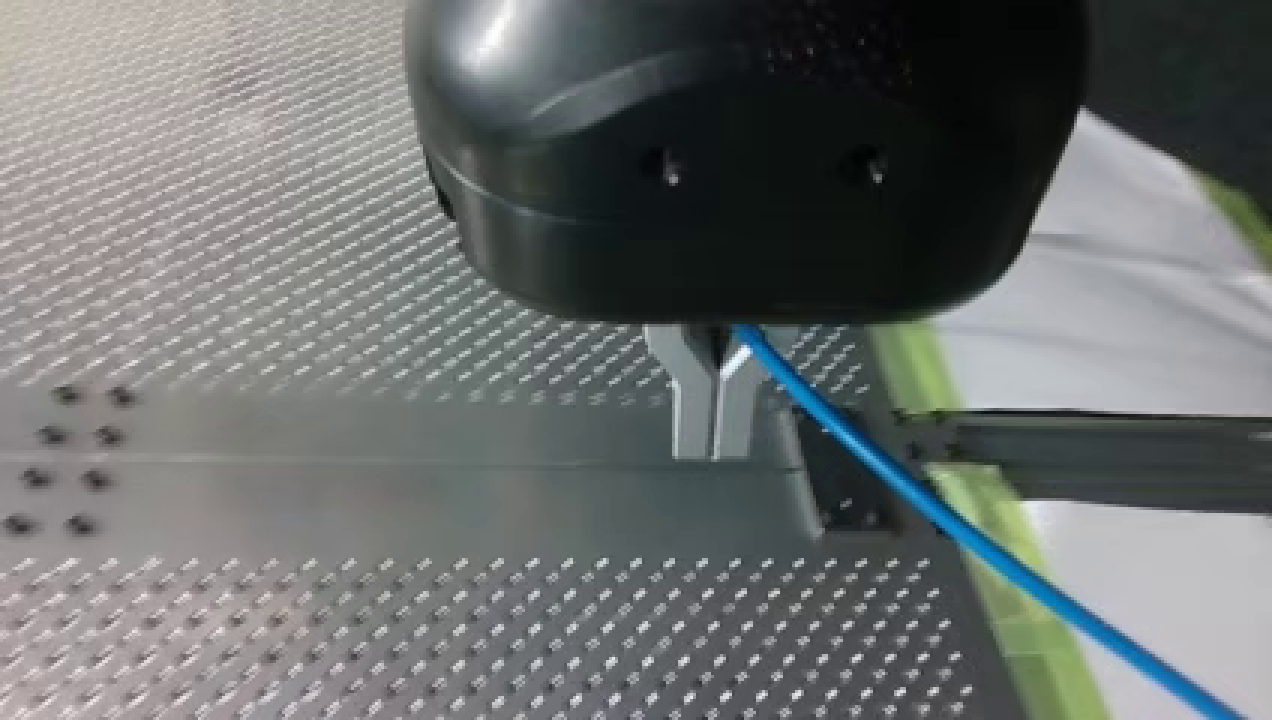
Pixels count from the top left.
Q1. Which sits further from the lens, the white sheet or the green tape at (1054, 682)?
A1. In this photo, of the green tape at (1054, 682) and the white sheet, the more distant one is the white sheet.

